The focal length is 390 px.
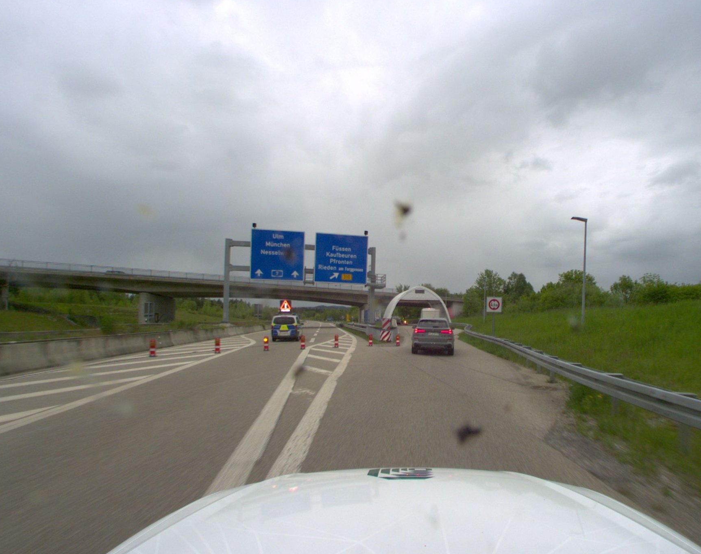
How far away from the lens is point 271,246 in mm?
40942

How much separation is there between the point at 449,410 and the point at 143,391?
662cm

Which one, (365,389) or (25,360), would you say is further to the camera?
(25,360)

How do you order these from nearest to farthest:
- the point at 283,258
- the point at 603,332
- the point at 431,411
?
the point at 431,411 → the point at 603,332 → the point at 283,258

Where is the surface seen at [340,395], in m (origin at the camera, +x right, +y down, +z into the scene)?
(-0.18, 2.38, 7.93)

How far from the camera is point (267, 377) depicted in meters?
10.7

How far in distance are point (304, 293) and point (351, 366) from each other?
65.8 m

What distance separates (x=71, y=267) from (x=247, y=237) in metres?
36.7

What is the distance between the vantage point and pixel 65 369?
43.4ft

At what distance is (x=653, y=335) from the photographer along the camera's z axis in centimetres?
1324

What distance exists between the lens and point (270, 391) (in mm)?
8527

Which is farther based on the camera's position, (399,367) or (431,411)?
(399,367)

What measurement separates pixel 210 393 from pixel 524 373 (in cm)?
889

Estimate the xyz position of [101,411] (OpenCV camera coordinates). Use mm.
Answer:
(-4182, 2278, 7026)

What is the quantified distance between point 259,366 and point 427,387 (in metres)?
6.72

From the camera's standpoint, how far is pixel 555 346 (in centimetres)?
1720

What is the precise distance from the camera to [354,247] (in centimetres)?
4148

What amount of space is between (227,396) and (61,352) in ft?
32.3

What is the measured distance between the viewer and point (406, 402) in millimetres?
6947

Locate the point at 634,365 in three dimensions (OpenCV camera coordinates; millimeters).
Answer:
(8203, 2472, 10318)

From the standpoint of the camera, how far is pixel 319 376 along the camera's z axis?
34.8ft

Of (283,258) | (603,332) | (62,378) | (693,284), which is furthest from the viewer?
(283,258)

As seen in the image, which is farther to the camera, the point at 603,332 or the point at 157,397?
the point at 603,332
